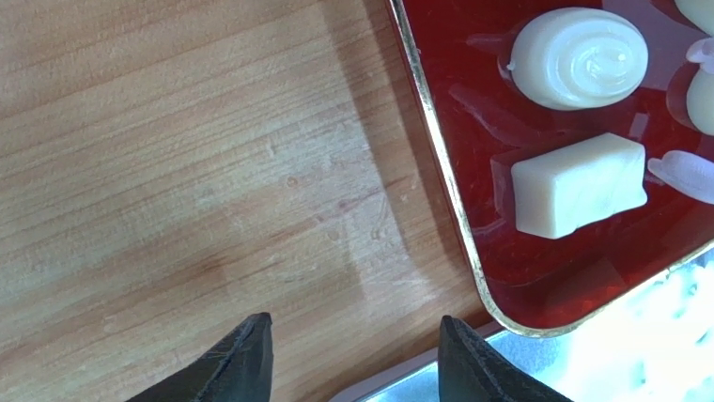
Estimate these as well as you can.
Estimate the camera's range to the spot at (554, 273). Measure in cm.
~18.7 cm
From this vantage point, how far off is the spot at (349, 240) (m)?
~0.163 m
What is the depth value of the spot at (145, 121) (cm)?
~13.7 cm
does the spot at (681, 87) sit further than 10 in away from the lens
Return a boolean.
False
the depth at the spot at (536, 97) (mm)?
~162 mm
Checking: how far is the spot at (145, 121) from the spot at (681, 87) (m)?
~0.157 m
